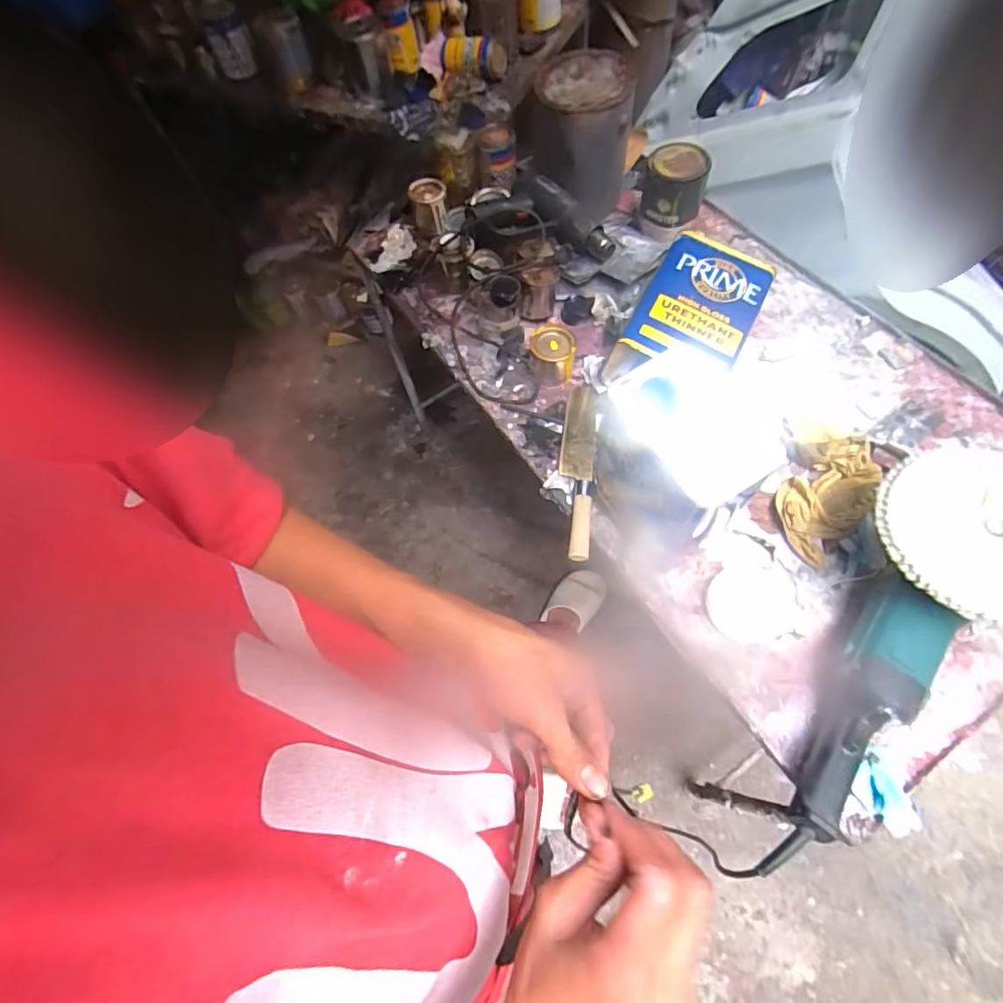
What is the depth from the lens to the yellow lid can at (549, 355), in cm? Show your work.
Edge pixels: (550, 324), (550, 387)
Actual span across the line of sight ≈ 10.4 cm
Span in pixels = 387 − 324 = 63 px
Focal length ≈ 510 px
Distance from the camera = focal length × actual span ÷ span in pixels = 510 × 10.4 ÷ 63 = 84.2 cm
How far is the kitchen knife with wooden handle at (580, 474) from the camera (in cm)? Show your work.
Edge pixels: (581, 385), (570, 561)
Actual span across the line of sight ≈ 26.9 cm
Span in pixels = √((581 − 570)² + (561 − 385)²) = 176 px
Distance from the camera = focal length × actual span ÷ span in pixels = 510 × 26.9 ÷ 176 = 77.9 cm
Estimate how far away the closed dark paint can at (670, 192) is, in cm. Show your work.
Edge pixels: (675, 141), (675, 232)
Actual span across the line of sight ≈ 16.1 cm
Span in pixels = 232 − 141 = 91 px
Distance from the camera = focal length × actual span ÷ span in pixels = 510 × 16.1 ÷ 91 = 90.2 cm
